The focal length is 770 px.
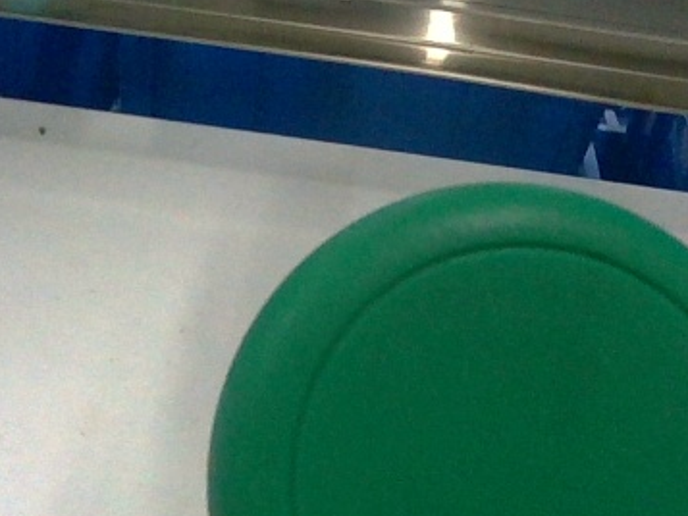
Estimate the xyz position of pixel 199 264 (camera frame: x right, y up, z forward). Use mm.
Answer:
(-72, -4, 385)

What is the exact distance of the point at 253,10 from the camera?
1.215 ft

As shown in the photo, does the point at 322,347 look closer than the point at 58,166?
Yes

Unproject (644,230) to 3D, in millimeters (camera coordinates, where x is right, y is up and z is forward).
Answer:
(26, 2, 66)

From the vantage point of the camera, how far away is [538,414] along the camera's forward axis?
0.199 feet

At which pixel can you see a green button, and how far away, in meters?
(513, 451), 0.060 meters

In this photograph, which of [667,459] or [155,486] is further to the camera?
[155,486]

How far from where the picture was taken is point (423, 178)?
17.46 inches

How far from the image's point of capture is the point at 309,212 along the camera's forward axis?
0.417 metres

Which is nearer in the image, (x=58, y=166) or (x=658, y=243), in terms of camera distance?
(x=658, y=243)

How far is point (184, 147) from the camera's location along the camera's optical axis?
1.464 feet

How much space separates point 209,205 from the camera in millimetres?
416

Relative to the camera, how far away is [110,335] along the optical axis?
0.351m

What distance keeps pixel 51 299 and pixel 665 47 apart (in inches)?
12.61

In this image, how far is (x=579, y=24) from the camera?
0.353 meters

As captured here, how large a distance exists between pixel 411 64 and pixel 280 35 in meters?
0.065

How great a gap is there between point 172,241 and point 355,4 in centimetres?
14.8
